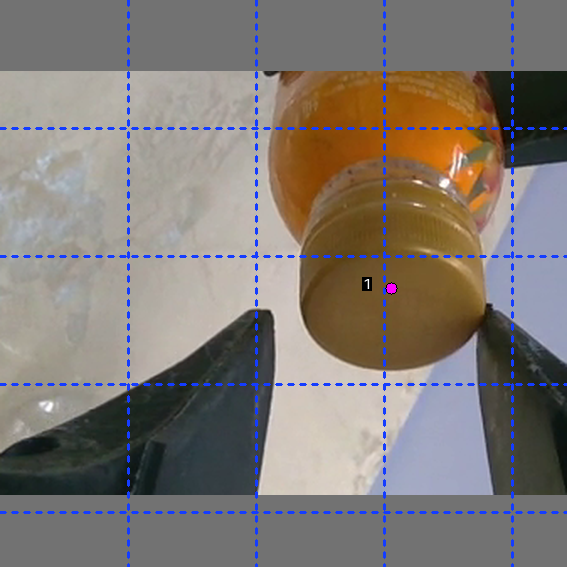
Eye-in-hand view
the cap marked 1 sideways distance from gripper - 0.4 cm to the right.
